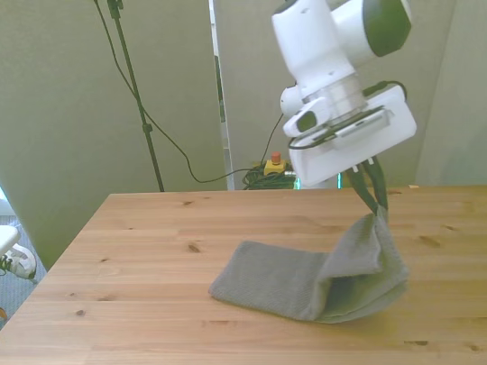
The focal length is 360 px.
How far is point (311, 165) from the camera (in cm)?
54.3
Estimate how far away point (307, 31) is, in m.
0.478
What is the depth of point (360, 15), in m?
0.515
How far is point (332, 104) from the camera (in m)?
0.503
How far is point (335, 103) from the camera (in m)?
0.502
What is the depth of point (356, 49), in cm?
53.8
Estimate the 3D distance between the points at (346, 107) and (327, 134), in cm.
4.9
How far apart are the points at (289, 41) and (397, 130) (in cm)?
20.6
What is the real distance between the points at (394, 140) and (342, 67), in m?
0.138
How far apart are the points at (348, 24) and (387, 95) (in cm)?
11.8
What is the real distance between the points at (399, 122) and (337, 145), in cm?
10.0
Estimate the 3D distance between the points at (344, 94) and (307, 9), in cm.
12.1
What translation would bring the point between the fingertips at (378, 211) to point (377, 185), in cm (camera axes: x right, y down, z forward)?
-0.8, -4.1, -2.2
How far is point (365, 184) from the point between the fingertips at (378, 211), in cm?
5.6
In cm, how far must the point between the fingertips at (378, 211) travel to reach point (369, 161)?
8.7
